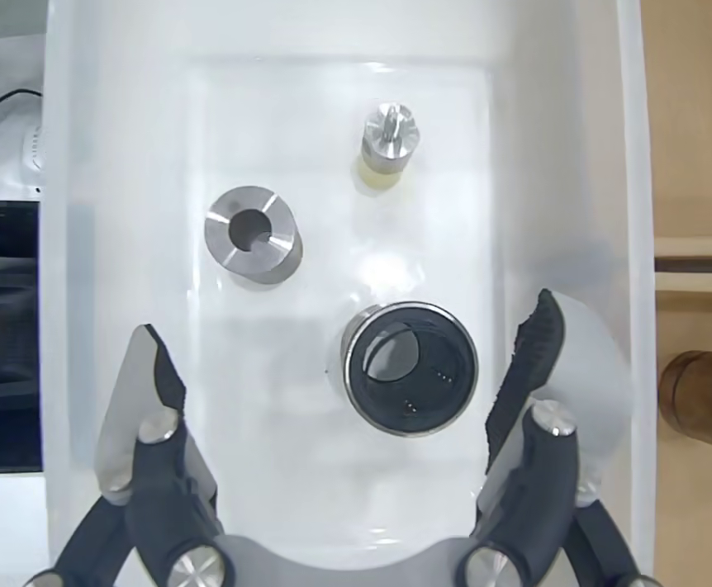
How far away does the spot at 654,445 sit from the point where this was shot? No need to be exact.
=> ~5 inches
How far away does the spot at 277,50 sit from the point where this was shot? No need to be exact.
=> ~9 inches
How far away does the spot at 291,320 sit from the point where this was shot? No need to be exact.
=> ~9 inches
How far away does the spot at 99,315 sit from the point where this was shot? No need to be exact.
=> ~6 inches
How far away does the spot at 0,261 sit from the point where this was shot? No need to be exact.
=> ~21 inches
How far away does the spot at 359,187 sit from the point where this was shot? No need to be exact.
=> ~9 inches
